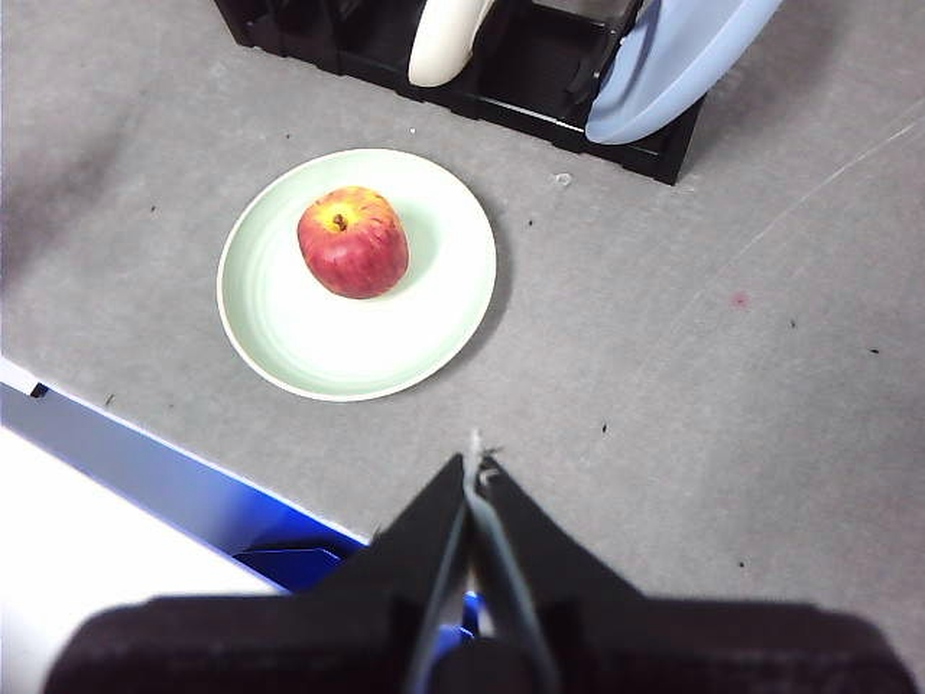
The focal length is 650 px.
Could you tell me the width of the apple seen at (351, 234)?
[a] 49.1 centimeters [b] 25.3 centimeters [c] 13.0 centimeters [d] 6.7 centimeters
d
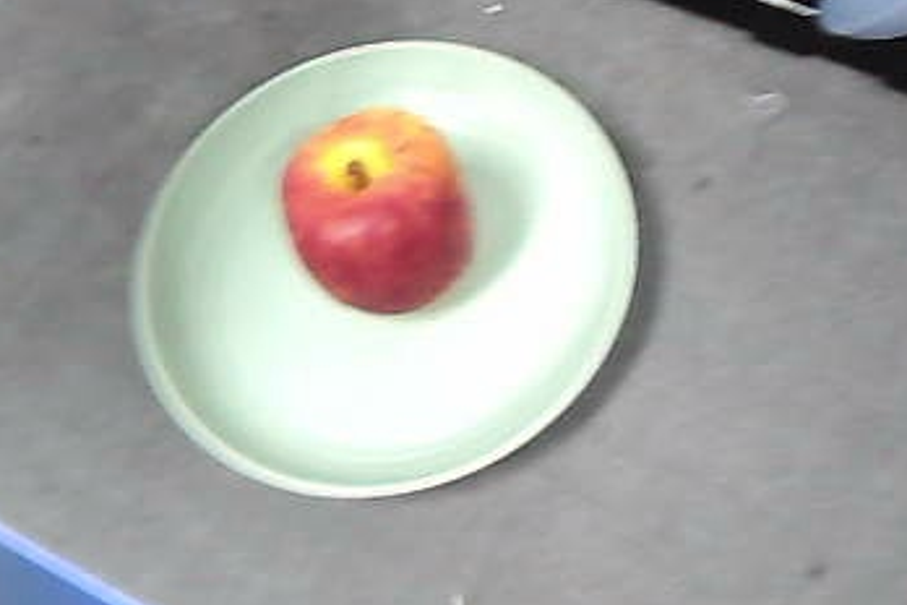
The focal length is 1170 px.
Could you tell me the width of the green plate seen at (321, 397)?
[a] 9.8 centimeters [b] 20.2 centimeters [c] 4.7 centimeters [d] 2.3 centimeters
b
